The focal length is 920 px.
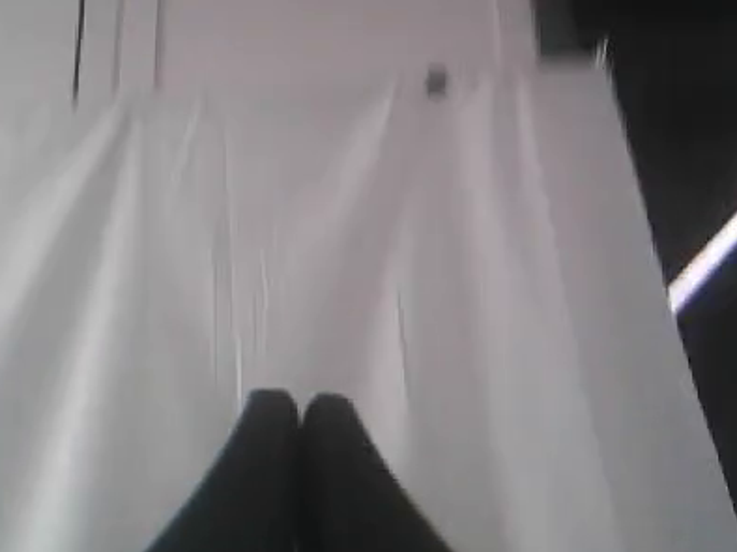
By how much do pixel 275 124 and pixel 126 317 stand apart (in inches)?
6.07

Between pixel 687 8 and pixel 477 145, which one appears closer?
pixel 477 145

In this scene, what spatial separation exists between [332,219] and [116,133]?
142mm

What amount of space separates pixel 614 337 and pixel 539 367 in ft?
0.16

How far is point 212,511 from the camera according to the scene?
81 millimetres

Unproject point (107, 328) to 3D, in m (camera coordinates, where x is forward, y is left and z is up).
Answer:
(0.490, 0.140, -0.028)

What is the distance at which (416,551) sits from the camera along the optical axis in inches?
2.95

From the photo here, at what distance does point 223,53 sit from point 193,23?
33 millimetres

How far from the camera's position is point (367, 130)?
1.849 feet

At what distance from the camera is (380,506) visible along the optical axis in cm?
8.1

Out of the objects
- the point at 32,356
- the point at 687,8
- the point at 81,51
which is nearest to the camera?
the point at 32,356

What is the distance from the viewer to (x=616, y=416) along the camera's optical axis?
19.88 inches

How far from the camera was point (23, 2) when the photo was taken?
61.7 cm

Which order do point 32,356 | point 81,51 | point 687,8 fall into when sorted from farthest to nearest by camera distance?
point 687,8 > point 81,51 > point 32,356

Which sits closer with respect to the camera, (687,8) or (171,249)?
(171,249)

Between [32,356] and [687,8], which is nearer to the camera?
[32,356]

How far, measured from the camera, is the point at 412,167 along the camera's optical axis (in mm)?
557

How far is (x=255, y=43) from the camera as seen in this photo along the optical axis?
0.62m

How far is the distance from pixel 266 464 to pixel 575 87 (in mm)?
546

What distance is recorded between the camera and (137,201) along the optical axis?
0.53 m

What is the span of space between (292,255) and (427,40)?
0.663 ft

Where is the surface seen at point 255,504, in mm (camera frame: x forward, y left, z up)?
(86, 11, -21)

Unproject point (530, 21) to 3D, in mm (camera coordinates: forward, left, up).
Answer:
(629, -110, 174)
